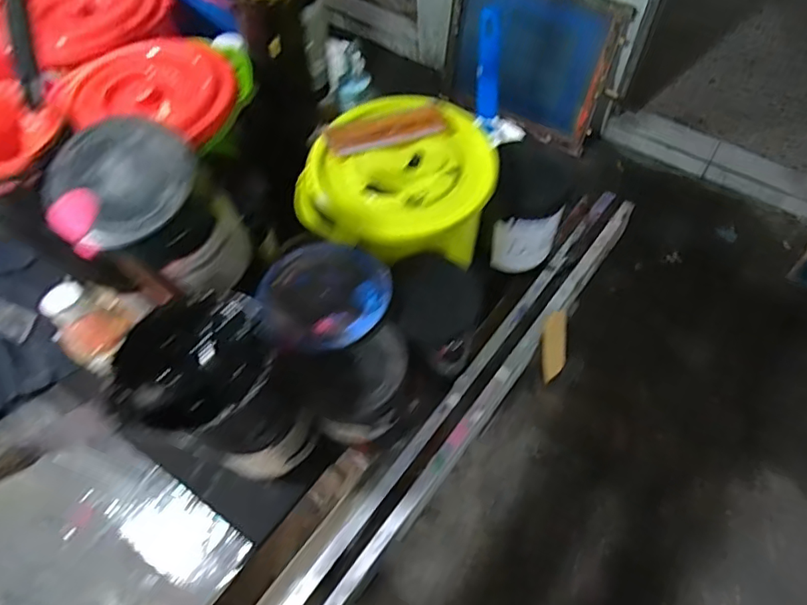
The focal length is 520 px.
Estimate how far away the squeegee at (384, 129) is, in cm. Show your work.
Edge pixels: (326, 143), (444, 118)
Actual size ≈ 14.3 cm
Size in the image = √((444 - 326)² + (143 - 118)²) = 121 px
Depth = focal length × actual size / size in the image = 520 × 14.3 / 121 = 61.5 cm
